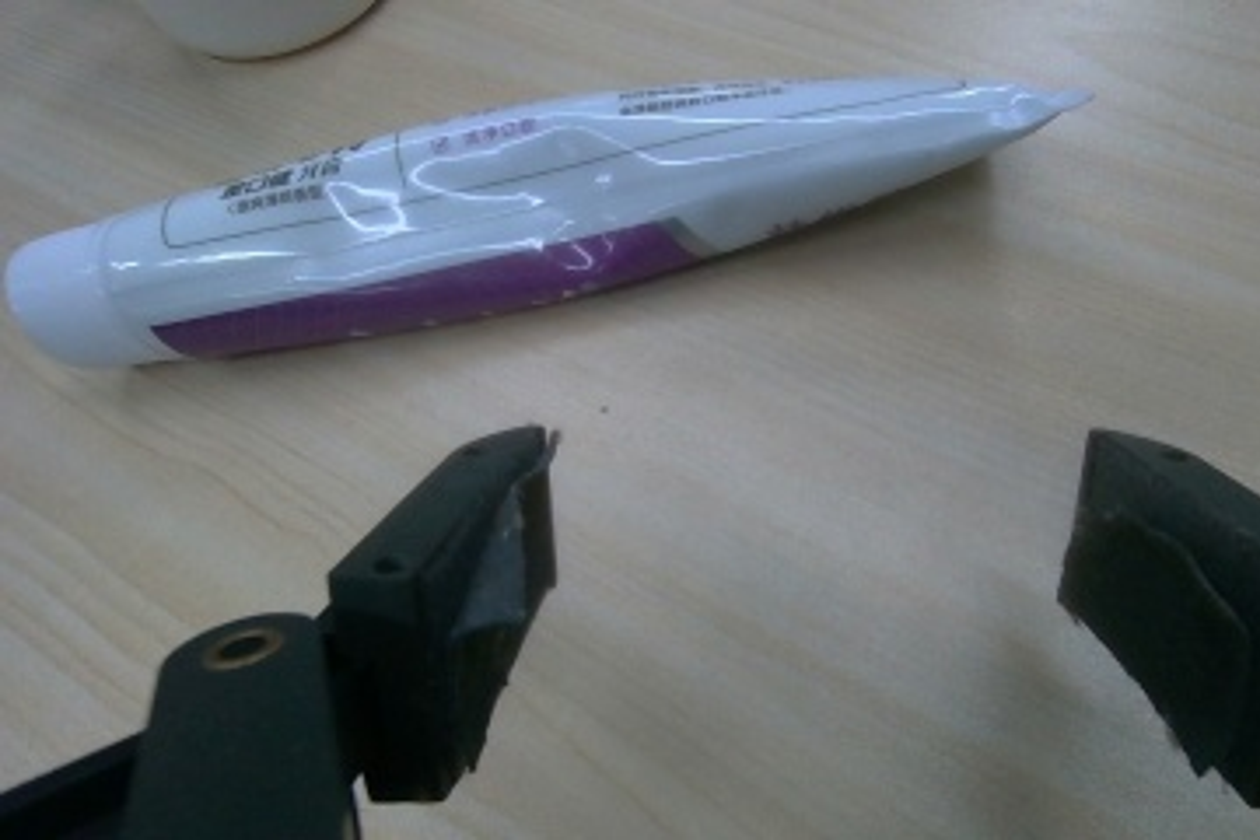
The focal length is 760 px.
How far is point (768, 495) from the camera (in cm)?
13.6
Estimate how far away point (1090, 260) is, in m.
0.150
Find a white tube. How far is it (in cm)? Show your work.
Pixel: (526, 201)
Opposite edges: (525, 106), (567, 294)
Apparent size = √((567 - 525)² + (294 - 106)²) = 193 px
Actual size ≈ 3.7 cm
Distance from the camera = focal length × actual size / apparent size = 760 × 3.7 / 193 = 14.6 cm
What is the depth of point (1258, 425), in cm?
13.1
